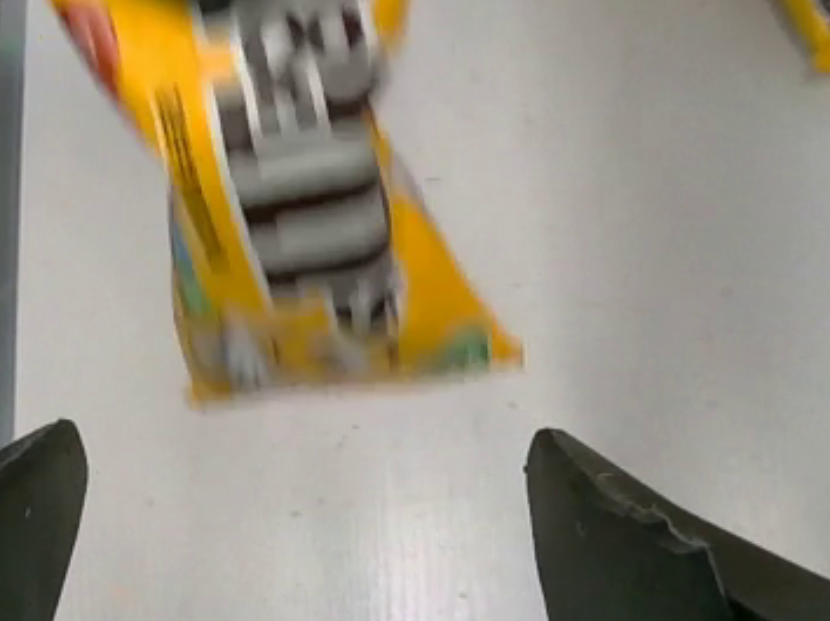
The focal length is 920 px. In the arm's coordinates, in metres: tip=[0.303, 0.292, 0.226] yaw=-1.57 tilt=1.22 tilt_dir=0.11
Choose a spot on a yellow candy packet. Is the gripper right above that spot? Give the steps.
Yellow candy packet: at (313, 277)
Spot straight below the gripper: (480, 559)
Error right in the image ≈ 0.008 m (measured parallel to the ground, though from here the point appears left of the landing spot)
Error up in the image ≈ 0.021 m
Image right, in the arm's axes = (cos(yaw), sin(yaw)) = (cos(-1.57), sin(-1.57)) = (0.001, -1.000)
Image up, in the arm's axes = (-sin(yaw), cos(yaw)) = (1.000, 0.001)
Move = error right × image right + error up × image up = 0.008 × (0.001, -1.000) + 0.021 × (1.000, 0.001) = (0.021, -0.008) m
New position = tip + move = (0.303, 0.292) + (0.021, -0.008) = (0.324, 0.284) m
Length of the move = √(0.021² + (-0.008)²) = 0.022 m
Lined up (within 0.02 m)? 0.022 ≥ 0.02, so no
